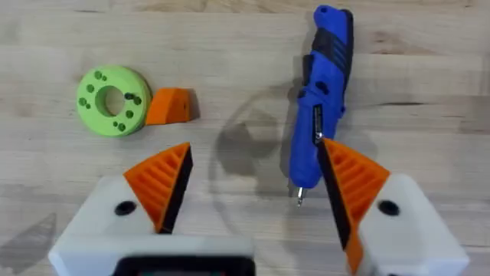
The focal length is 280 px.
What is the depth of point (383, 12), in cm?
33.2
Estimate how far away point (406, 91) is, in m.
0.337
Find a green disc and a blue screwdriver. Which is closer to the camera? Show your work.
Green disc: at (108, 76), depth ≈ 33.8 cm
Blue screwdriver: at (327, 64), depth ≈ 30.4 cm
Compare the depths: 30.4 < 33.8
Answer: blue screwdriver
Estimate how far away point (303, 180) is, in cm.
31.3
